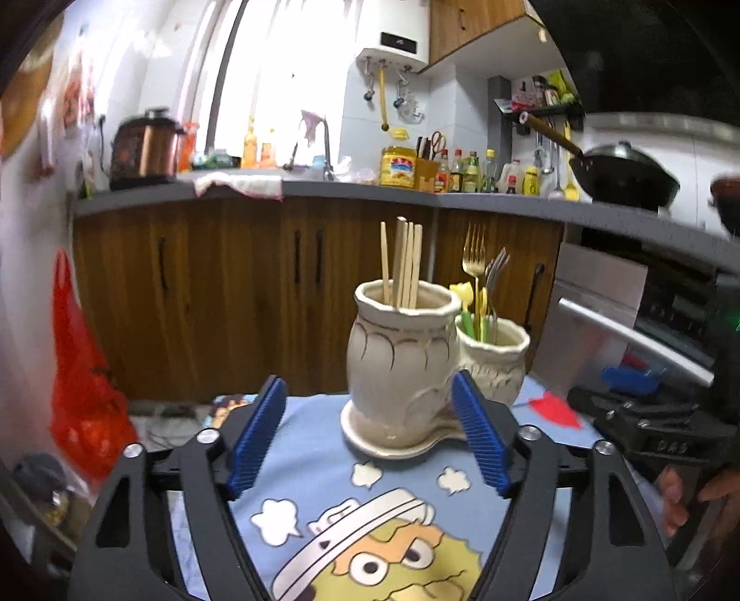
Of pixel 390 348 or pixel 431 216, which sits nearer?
pixel 390 348

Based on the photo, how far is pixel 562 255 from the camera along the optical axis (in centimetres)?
45.8

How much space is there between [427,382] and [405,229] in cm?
14.0

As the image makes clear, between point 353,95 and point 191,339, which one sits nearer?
point 191,339

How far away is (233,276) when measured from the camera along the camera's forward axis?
2.396ft

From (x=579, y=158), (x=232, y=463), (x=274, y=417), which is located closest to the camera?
(x=232, y=463)

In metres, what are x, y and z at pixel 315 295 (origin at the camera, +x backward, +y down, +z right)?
(-0.836, -0.030, -0.162)

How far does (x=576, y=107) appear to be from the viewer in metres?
0.66

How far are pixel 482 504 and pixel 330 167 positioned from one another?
3.973ft

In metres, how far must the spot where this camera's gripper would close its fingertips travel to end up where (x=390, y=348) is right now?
0.07

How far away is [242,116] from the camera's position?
110.0 cm

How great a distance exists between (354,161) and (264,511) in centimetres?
134.1

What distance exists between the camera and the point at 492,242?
650mm

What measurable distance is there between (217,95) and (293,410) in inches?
61.91

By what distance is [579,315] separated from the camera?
39.3 centimetres

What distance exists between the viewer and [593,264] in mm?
393

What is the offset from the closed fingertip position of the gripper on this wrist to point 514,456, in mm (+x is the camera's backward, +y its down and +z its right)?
(63, 9, 42)

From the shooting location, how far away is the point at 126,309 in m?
0.63

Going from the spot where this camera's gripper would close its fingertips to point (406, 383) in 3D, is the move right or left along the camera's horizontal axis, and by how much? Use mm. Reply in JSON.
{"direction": "right", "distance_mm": 26}

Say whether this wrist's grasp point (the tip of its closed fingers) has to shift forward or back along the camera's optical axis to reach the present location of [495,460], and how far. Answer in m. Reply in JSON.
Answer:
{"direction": "back", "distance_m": 0.060}

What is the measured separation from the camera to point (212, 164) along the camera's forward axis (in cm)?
104.3

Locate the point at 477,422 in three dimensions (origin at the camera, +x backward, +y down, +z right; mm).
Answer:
(-88, 40, 37)

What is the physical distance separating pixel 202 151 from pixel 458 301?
1.48 metres

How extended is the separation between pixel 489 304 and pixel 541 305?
0.34 metres

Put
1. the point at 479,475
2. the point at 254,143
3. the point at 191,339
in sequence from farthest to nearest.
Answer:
the point at 254,143 > the point at 191,339 > the point at 479,475

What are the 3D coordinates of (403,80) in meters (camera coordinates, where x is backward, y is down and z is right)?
(-1.129, -1.167, 0.172)

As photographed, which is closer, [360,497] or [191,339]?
[360,497]
